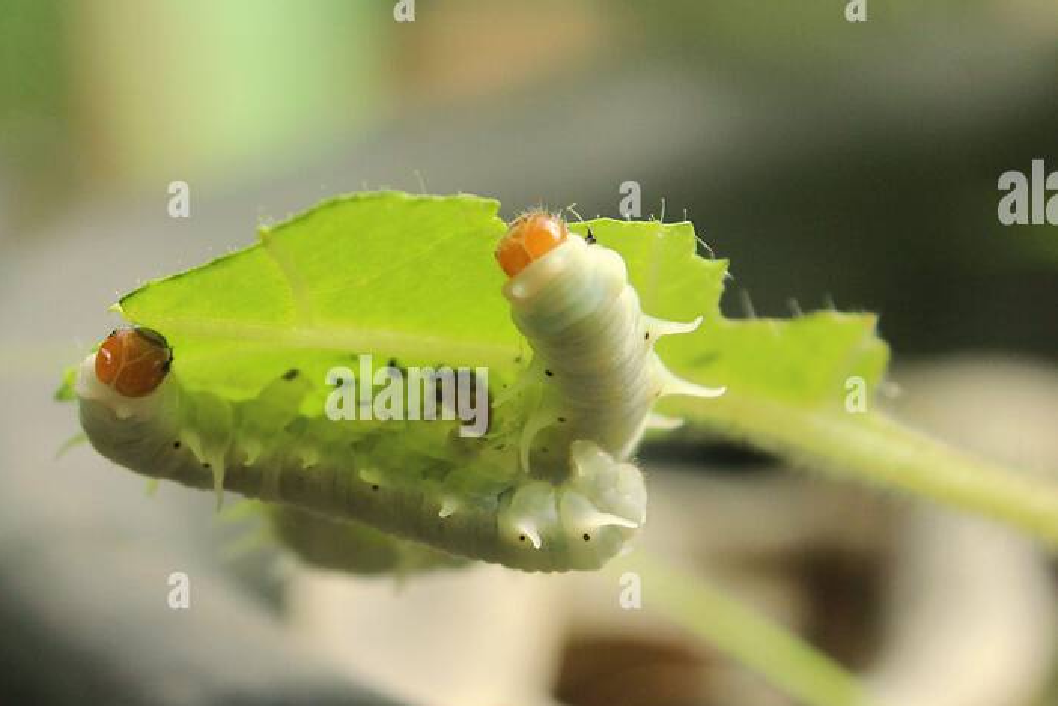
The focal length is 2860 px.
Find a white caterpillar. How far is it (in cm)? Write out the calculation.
Location: (408, 471)
Endpoints: (94, 446), (715, 390)
Span in pixels = sqrt((715 - 94)^2 + (446 - 390)^2) = 624 px
True span: about 3.5 cm
Distance from the camera = focal length * true span / span in pixels = 2860 * 3.5 / 624 = 16.0 cm
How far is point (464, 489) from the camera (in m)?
0.16
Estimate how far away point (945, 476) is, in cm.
18.6
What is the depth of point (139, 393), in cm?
15.5
